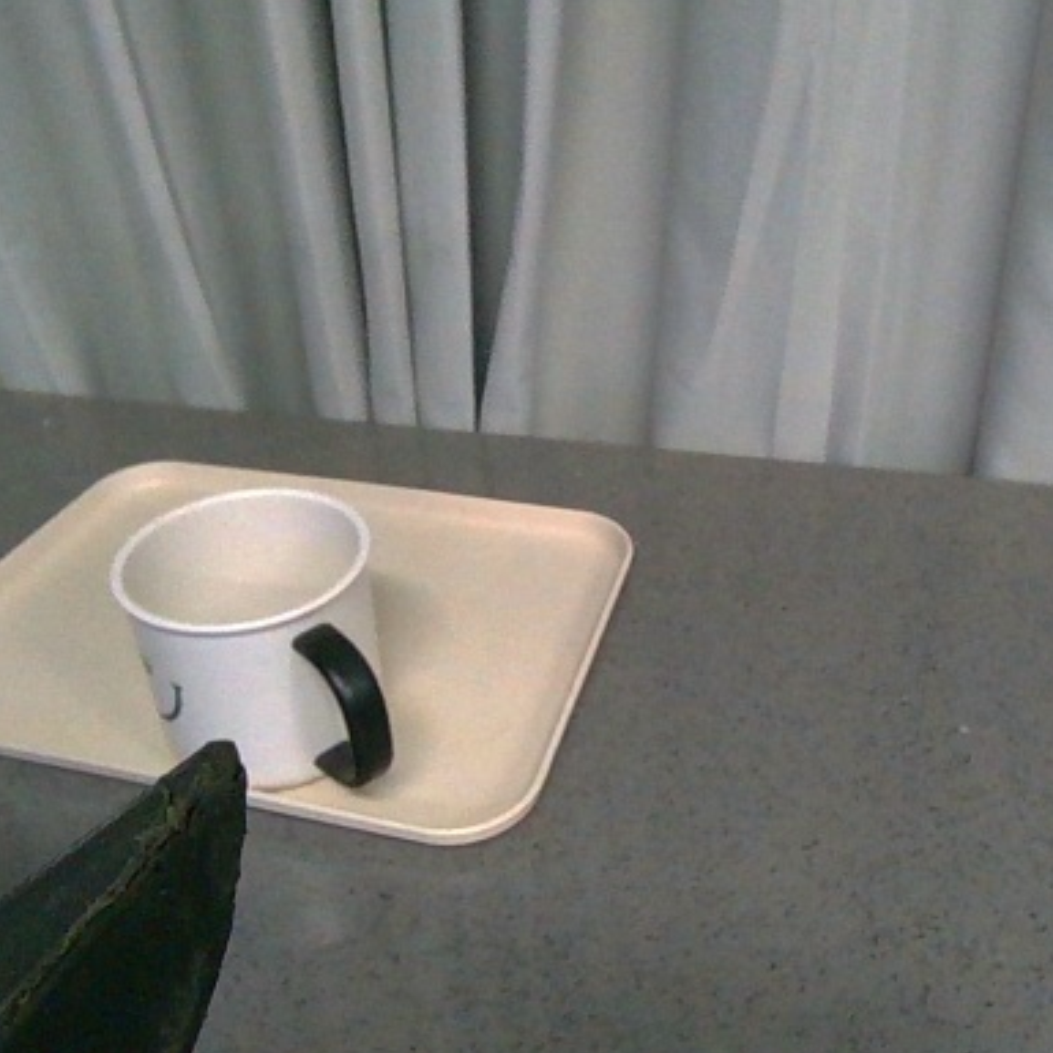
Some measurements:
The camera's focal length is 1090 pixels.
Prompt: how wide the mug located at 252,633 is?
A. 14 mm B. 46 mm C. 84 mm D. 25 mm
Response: C.

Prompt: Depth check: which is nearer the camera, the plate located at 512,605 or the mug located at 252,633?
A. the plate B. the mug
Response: B.

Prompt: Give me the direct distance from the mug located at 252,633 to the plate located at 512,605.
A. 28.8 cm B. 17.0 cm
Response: B.

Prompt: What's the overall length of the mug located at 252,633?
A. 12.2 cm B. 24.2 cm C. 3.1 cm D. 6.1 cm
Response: A.

